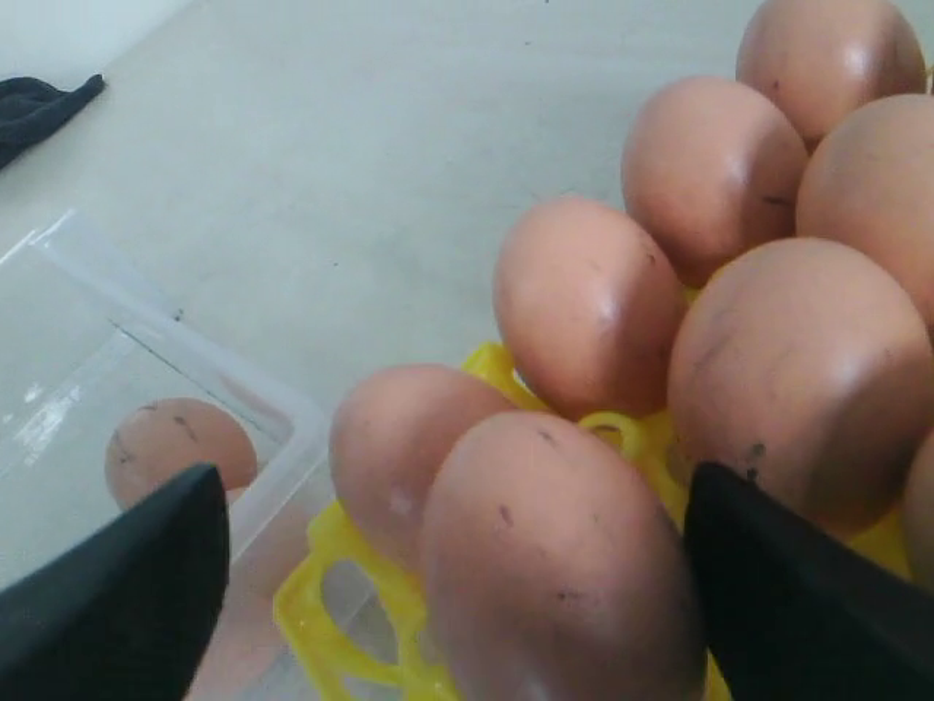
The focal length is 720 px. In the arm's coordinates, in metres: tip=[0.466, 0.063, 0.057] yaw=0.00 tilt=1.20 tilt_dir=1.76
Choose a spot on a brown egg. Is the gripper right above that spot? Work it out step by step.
Brown egg: at (562, 562)
Where the gripper would land: (591, 665)
Gap right in the picture ~ 0.021 m, after correcting for the viewing angle (in raw pixels, the point is left of the landing spot)
Gap up in the picture ~ -0.020 m, after correcting for the viewing angle (in raw pixels, the point is above the landing spot)
Picture right, in the arm's axes = (cos(yaw), sin(yaw)) = (cos(0.00), sin(0.00)) = (1.000, 0.000)
Picture up, in the arm's axes = (-sin(yaw), cos(yaw)) = (0.000, 1.000)
Move = gap right * picture right + gap up * picture up = 0.021 * (1.000, 0.000) + (-0.020) * (0.000, 1.000) = (0.021, -0.020) m
New position = tip + move = (0.466, 0.063) + (0.021, -0.020) = (0.487, 0.043) m
Distance to move = sqrt(0.021**2 + (-0.020)**2) = 0.029 m
Lined up (within 0.02 m)? 0.029 >= 0.02, so no
